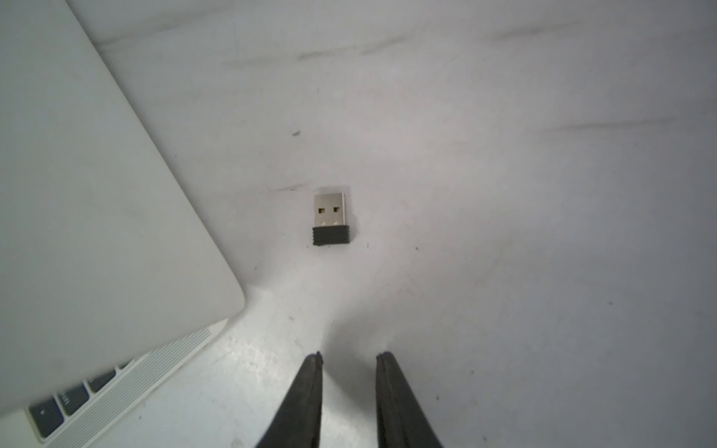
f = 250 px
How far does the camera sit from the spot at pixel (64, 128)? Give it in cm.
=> 8.7 centimeters
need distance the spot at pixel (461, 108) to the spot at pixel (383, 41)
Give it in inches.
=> 1.6 inches
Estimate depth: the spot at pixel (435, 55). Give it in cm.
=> 9.7 centimeters
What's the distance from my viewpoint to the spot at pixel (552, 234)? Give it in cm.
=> 8.9 centimeters
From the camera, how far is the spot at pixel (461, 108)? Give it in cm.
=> 9.5 centimeters
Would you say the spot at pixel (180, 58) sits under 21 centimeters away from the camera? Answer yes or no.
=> yes
